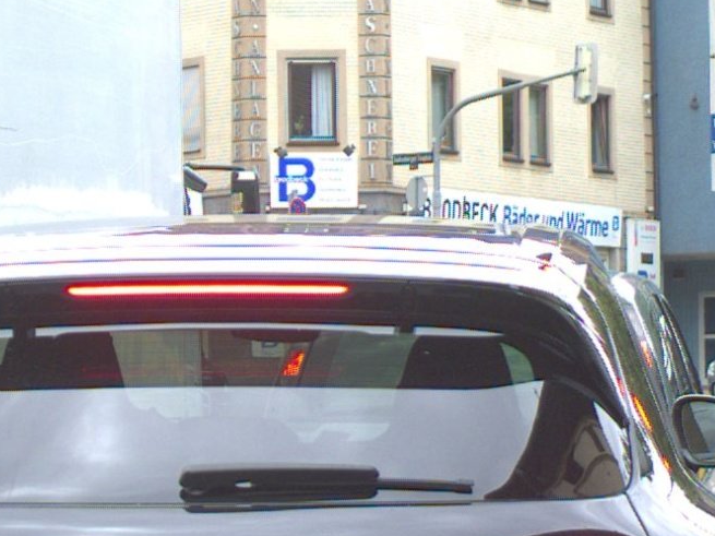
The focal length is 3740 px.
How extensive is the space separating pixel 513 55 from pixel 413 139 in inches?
172

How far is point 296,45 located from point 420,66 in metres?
2.35

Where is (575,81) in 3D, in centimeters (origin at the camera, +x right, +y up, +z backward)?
(435, 371, -7487)

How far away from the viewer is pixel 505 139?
2839 inches

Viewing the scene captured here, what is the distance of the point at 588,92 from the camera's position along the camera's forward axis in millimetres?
75202

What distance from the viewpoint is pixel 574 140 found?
75003 millimetres

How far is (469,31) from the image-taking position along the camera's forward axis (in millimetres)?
71121

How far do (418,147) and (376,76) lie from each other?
59.6 inches

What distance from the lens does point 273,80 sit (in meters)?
69.1

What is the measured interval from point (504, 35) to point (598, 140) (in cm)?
430

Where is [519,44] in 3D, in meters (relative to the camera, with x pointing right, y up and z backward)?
(3.13, 4.31, -72.71)

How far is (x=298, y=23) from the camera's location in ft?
227

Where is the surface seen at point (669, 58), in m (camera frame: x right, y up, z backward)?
(6.51, 4.35, -78.34)

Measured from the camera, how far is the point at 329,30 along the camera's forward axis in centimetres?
6914

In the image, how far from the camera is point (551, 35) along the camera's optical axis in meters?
74.0

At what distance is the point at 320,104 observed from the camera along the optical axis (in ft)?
227
